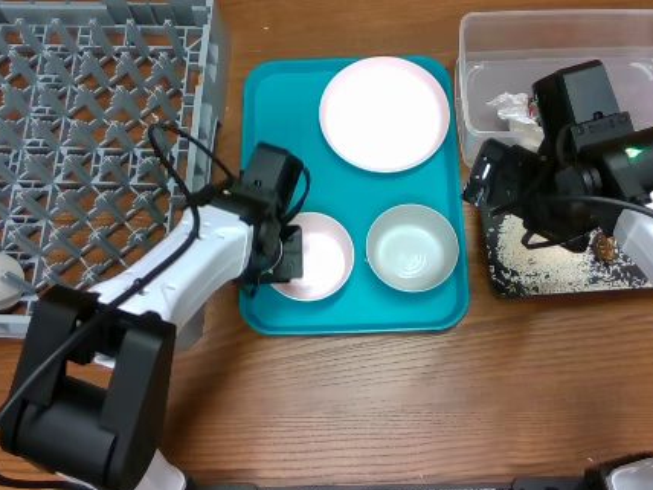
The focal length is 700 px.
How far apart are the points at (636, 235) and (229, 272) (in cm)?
33.1
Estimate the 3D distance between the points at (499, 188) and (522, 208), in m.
0.030
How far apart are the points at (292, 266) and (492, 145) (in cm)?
27.1
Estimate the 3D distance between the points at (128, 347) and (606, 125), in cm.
40.6
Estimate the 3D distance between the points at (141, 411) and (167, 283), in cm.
10.1
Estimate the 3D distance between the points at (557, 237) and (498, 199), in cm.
7.5
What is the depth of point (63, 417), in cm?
46.0
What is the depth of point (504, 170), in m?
0.680
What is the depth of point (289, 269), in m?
0.818
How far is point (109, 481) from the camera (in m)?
0.452
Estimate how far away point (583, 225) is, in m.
0.692
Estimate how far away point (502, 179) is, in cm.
67.9
